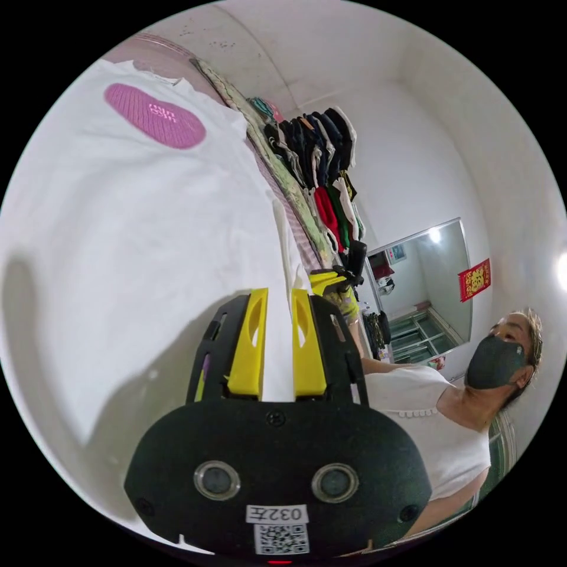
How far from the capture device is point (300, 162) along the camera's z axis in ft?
2.33

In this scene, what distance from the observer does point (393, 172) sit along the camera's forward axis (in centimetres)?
129.6

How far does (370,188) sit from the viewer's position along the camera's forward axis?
4.773 ft

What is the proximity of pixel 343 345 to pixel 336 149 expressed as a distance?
951 mm

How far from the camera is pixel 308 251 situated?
1.780 feet

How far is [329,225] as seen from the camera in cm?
66.9

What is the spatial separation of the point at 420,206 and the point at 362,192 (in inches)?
27.35

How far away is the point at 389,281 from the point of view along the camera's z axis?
3065 millimetres

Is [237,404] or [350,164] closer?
[237,404]

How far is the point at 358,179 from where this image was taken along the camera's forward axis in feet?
4.78

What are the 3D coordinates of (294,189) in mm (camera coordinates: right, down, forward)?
(38, -420, 629)

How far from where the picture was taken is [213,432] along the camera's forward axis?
0.04m

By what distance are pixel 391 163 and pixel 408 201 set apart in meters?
0.46

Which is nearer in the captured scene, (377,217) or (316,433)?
(316,433)

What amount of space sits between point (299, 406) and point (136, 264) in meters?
0.12

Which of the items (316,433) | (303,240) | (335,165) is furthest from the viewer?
(335,165)

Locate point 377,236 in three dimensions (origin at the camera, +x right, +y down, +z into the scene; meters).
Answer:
(1.030, -0.587, 1.643)

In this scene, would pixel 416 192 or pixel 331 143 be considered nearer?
pixel 331 143

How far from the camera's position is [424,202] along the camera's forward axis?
1.31 m

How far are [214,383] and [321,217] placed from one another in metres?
0.72

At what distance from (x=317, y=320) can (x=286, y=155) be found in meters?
0.86

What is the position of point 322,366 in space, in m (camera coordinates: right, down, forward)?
(0.017, 0.035, 0.070)

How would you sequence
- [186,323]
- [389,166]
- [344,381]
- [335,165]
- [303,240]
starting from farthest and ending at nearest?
[389,166]
[335,165]
[303,240]
[186,323]
[344,381]
